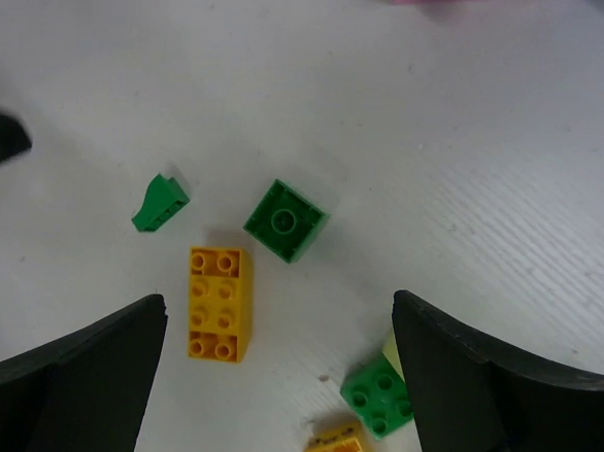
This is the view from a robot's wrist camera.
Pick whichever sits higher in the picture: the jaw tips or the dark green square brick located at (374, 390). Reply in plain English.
In the picture, the jaw tips appear higher than the dark green square brick located at (374, 390).

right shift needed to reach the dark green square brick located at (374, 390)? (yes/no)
yes

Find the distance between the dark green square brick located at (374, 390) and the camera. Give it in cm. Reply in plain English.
The camera is 20.2 centimetres from the dark green square brick located at (374, 390).

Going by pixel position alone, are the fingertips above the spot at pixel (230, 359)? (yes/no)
Yes.

